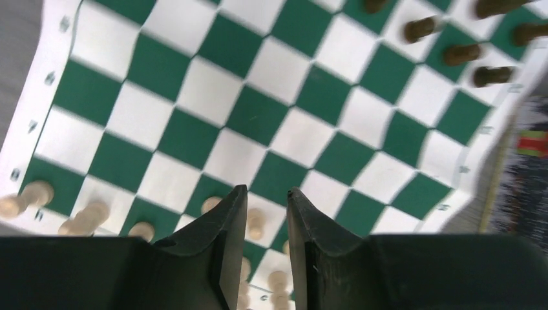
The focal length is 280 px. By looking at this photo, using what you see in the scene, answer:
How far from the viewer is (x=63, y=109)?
0.190 meters

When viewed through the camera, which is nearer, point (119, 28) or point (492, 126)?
point (119, 28)

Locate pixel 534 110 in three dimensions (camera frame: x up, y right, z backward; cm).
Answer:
(3.7, 20.2, -21.2)

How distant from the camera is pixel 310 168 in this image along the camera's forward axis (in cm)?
21.7

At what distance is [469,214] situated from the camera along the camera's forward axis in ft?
0.799

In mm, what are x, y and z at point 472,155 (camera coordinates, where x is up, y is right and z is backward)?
(2, 168, -230)

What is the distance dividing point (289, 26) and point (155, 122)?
0.116 m

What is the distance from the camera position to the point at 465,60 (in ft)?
0.654

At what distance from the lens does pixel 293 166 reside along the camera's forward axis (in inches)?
8.48

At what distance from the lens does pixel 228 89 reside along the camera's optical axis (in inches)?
7.79

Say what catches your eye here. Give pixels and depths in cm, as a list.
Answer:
- board [258, 116]: 20.4 cm

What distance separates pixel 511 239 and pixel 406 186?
0.208 meters

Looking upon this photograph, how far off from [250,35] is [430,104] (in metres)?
0.147

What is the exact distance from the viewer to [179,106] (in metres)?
0.198

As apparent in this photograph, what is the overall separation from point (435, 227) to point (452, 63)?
0.135 metres

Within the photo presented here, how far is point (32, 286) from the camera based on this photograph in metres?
0.031

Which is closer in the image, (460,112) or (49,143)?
(49,143)

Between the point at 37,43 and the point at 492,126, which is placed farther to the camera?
the point at 492,126
